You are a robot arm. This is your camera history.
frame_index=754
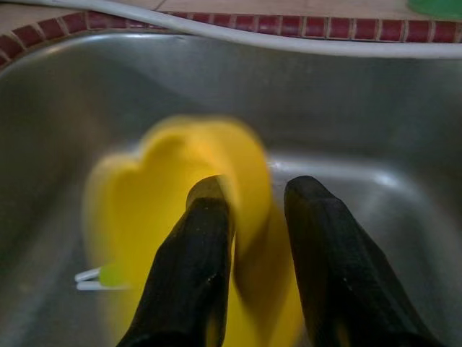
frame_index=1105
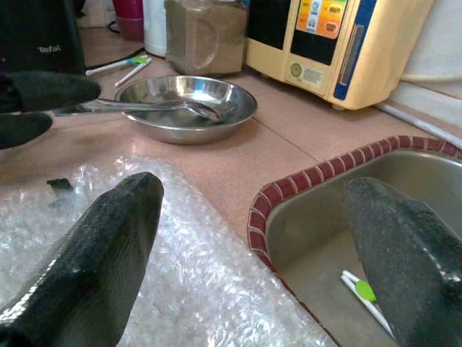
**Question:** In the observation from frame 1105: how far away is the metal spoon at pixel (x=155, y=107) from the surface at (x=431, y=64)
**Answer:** 405 mm

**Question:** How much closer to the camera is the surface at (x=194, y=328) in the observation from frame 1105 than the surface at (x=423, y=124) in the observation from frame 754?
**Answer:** 121 mm

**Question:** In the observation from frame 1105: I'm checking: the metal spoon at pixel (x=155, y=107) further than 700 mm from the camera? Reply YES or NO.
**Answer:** NO

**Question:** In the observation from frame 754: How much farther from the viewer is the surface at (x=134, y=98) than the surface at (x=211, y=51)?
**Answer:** 40 mm

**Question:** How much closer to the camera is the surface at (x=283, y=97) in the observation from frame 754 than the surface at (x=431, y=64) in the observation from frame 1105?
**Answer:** 167 mm

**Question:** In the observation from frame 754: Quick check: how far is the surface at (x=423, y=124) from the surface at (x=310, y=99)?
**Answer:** 99 mm

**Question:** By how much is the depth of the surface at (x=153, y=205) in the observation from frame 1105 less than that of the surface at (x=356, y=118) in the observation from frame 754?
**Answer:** 170 mm

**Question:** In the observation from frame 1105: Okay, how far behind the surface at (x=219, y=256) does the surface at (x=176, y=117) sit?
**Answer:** 188 mm

